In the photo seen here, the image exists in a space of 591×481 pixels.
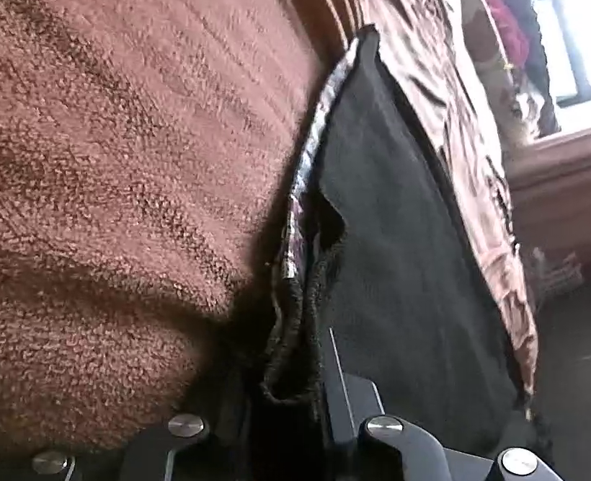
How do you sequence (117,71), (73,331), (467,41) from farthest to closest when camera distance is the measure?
(467,41), (117,71), (73,331)

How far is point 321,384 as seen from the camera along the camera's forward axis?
0.097 m

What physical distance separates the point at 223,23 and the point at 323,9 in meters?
0.112

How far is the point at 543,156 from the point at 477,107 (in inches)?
30.88

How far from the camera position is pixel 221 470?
7.2 centimetres

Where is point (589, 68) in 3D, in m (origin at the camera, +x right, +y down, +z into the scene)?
(1.834, -1.034, 2.128)

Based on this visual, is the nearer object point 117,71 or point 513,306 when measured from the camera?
point 117,71

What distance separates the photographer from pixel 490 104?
1.680m

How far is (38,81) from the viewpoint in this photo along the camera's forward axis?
7.9 cm

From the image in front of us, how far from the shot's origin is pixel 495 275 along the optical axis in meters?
0.703

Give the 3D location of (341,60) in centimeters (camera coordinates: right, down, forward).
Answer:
(2.8, -10.5, 24.3)

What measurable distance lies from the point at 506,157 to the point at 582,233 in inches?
22.86

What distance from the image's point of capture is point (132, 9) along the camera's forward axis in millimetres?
112

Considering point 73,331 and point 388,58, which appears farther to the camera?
point 388,58

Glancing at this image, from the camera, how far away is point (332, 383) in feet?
0.321

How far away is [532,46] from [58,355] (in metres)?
2.113

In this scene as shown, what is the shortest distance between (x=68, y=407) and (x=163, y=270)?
0.041 meters

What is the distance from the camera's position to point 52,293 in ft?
0.252

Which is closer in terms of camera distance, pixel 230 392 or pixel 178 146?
pixel 230 392

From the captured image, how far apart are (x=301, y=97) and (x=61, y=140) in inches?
5.53

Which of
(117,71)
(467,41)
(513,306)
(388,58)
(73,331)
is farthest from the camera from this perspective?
(467,41)

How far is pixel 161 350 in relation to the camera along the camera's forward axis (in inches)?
3.94

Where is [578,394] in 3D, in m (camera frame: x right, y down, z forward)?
(1.236, 0.682, 1.547)
